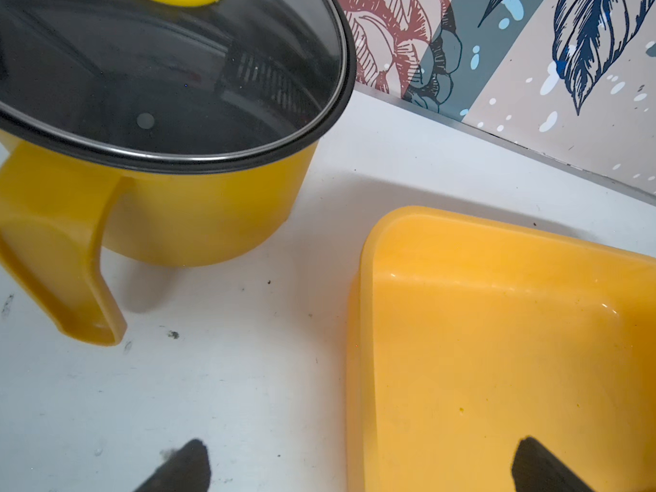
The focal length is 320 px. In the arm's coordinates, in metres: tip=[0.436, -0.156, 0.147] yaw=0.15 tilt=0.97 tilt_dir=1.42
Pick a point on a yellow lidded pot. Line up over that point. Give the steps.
Yellow lidded pot: pixel (160, 188)
Spot straight below the gripper: (279, 442)
Error right in the image ≈ -0.072 m
Error up in the image ≈ 0.084 m
Image right, in the arm's axes = (cos(yaw), sin(yaw)) = (cos(0.15), sin(0.15)) = (0.989, 0.149)
Image up, in the arm's axes = (-sin(yaw), cos(yaw)) = (-0.149, 0.989)
Move = error right × image right + error up × image up = -0.072 × (0.989, 0.149) + 0.084 × (-0.149, 0.989) = (-0.084, 0.072) m
New position = tip + move = (0.436, -0.156) + (-0.084, 0.072) = (0.352, -0.084) m
Length of the move = √((-0.084)² + 0.072²) = 0.111 m
Already lined up (within 0.02 m)? 0.111 ≥ 0.02, so no
